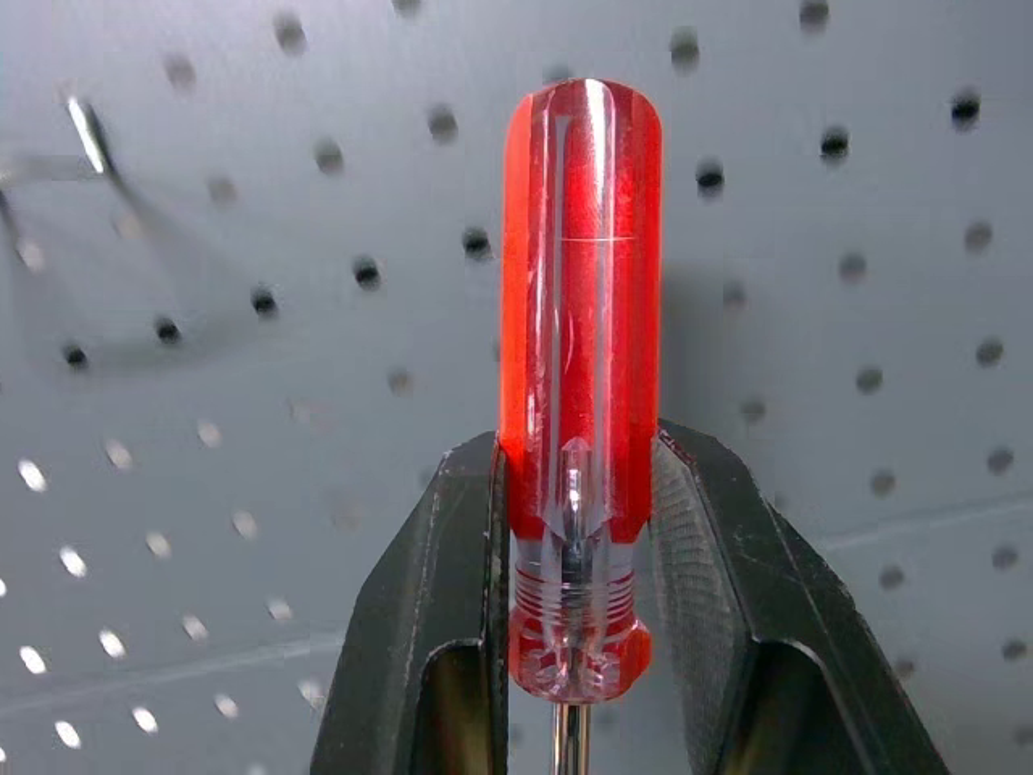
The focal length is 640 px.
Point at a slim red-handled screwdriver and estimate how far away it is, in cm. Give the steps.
Pixel: (583, 146)
Edge pixels: (500, 425), (655, 428)
Size in the image = √((655 − 500)² + (428 − 425)²) = 155 px
True size ≈ 2.3 cm
Depth = focal length × true size ÷ size in the image = 640 × 2.3 ÷ 155 = 9.5 cm
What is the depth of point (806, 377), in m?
0.142
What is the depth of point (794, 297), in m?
0.138
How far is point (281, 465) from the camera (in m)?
0.157
